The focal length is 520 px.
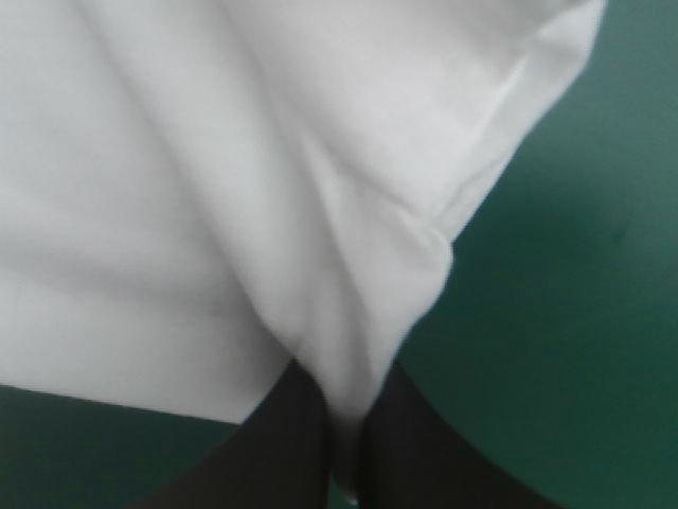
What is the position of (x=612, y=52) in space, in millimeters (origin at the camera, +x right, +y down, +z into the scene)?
(45, -29, 86)

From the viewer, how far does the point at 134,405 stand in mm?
128

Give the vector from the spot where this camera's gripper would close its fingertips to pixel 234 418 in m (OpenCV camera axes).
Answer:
(-0.026, 0.014, 0.005)

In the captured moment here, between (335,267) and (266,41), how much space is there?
0.045 meters

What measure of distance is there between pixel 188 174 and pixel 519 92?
63 millimetres

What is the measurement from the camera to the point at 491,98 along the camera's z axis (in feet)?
0.307

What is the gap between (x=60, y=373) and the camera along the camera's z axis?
123 millimetres

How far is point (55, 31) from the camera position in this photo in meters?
0.090

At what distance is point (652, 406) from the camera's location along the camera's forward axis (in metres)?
0.119

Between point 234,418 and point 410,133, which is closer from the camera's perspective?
point 410,133

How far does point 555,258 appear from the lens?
0.104 meters

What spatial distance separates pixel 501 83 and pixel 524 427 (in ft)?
0.263

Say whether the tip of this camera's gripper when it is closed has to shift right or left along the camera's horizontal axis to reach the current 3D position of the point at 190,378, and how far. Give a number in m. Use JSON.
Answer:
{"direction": "left", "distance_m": 0.036}

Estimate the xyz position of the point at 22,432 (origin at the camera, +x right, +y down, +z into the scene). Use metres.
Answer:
(-0.080, 0.051, 0.134)

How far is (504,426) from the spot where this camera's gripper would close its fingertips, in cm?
4.1

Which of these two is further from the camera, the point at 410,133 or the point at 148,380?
the point at 148,380

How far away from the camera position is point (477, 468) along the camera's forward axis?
6.9 centimetres

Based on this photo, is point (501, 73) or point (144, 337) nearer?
point (501, 73)

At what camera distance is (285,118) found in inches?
3.84

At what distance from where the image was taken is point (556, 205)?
0.323 ft

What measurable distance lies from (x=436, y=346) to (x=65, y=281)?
8.1 cm

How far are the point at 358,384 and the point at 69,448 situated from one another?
8.8cm

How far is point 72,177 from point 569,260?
0.098 m

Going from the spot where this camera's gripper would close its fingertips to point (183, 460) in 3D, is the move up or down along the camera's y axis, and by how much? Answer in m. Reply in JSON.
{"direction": "down", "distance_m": 0.028}

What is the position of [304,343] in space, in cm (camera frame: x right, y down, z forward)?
(-0.7, 2.3, 10.8)
